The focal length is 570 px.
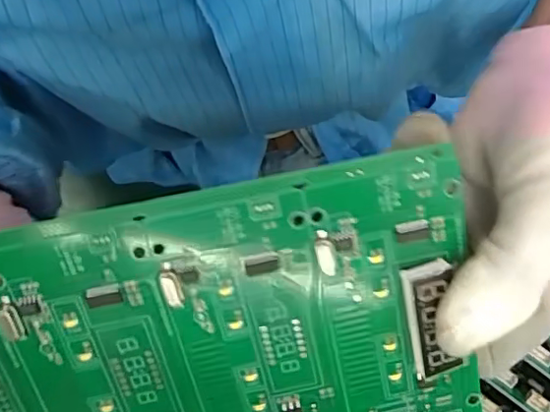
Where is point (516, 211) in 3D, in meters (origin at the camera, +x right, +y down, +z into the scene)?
(0.069, 0.002, 0.155)

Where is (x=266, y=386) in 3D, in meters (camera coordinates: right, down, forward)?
(-0.002, 0.058, 0.183)

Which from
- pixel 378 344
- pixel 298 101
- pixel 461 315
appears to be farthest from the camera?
pixel 298 101

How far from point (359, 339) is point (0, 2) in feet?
0.515

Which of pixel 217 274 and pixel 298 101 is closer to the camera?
pixel 217 274

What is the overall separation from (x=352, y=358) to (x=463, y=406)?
4.6 centimetres

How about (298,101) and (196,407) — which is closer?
(196,407)

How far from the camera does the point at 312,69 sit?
22.2 centimetres

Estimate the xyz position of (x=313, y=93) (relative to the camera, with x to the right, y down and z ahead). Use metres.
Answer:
(0.017, -0.046, 0.236)

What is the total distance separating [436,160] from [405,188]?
0.038ft

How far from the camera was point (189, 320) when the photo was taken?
0.174m

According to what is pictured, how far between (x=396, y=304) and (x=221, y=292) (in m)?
0.053

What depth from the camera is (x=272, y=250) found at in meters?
0.166

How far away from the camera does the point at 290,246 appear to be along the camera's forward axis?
16.5 cm

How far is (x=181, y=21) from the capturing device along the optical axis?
19.0 cm

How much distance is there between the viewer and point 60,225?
0.163 m

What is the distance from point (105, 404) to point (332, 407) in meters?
0.071

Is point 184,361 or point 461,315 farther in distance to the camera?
point 184,361

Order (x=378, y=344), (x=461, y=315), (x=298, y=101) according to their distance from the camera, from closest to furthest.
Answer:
(x=461, y=315)
(x=378, y=344)
(x=298, y=101)

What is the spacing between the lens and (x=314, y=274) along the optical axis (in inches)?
6.64

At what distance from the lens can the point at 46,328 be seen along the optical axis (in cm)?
17.4

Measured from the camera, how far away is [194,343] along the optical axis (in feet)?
0.582

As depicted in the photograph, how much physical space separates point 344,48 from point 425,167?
0.074 meters
